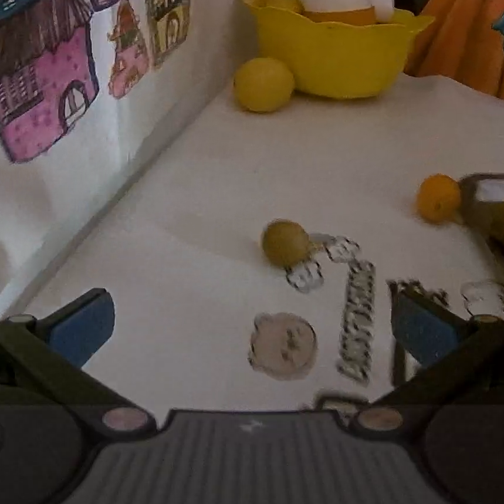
Turn this picture upside down. Is the lemon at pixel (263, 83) then on the right or left of the orange at pixel (439, 192)?
Answer:
right
To slip past the orange at pixel (439, 192) without contact, should the gripper travel along the left or right part of the frame?
Answer:
left
Facing the same way as the lens, would the yellow bowl at pixel (335, 60) be off to your right or left?
Answer:
right
If the camera moved only as far as the lemon is away, would it still fall short of the orange at pixel (439, 192)?
Answer:
no
Would you advise leaving a smaller empty area for the lemon than for the orange at pixel (439, 192) on a desk?
Answer:
no
Which one is the better candidate to cover up the other by being placed over it, the lemon or the orange at pixel (439, 192)?
Answer:
the lemon
